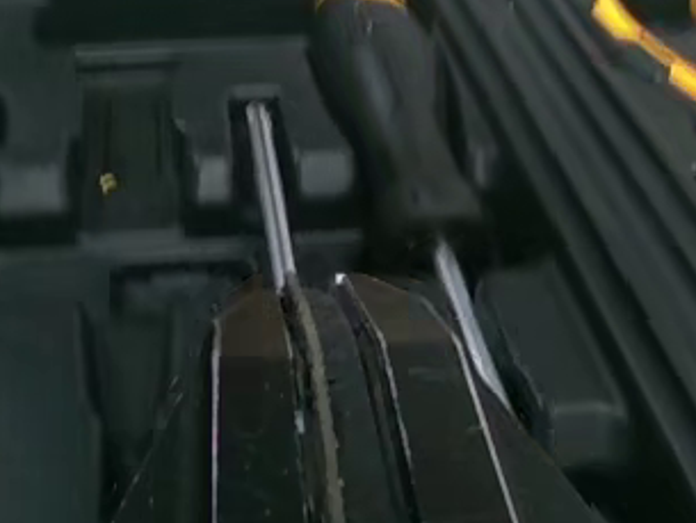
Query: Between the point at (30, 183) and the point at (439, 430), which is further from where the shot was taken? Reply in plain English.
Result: The point at (30, 183) sits farther back.
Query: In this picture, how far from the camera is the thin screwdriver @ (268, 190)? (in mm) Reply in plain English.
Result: It's 161 mm away.
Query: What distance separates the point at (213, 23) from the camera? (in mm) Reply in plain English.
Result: That's 209 mm.
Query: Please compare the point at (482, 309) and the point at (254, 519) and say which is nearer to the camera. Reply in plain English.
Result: I'd say the point at (254, 519).
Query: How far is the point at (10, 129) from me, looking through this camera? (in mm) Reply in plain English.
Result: I'd say 166 mm.
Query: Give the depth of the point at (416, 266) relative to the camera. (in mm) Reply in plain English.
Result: Looks like 152 mm.
